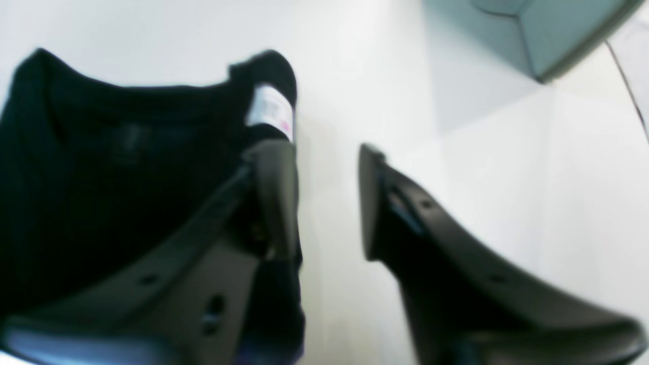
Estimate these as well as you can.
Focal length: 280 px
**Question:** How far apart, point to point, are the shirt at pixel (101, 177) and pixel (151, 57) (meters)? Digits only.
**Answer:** 0.130

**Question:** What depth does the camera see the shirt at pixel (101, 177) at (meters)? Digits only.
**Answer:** 0.196

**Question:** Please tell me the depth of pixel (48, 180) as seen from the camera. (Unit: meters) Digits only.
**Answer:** 0.191

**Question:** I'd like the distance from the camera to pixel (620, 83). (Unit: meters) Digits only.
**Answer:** 0.349

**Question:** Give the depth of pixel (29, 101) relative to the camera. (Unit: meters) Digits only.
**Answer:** 0.207

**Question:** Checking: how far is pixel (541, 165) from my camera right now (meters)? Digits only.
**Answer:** 0.284

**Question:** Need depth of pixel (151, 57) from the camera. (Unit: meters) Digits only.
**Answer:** 0.260

